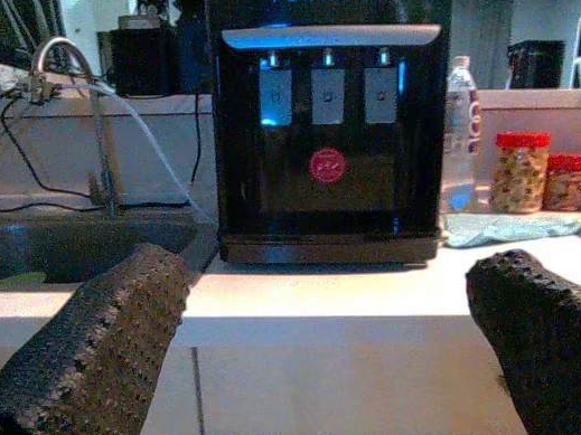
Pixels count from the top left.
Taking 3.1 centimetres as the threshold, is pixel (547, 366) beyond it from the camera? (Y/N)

Y

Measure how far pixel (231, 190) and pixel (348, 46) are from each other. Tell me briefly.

Close to 21.7 centimetres.

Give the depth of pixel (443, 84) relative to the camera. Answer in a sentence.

I'd estimate 51.2 centimetres.

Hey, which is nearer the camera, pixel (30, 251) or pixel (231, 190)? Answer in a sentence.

It looks like pixel (231, 190) is nearer.

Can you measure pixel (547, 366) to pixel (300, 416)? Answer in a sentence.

That's roughly 43.2 centimetres.

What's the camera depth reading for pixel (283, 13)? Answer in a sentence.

It's about 50.0 centimetres away.

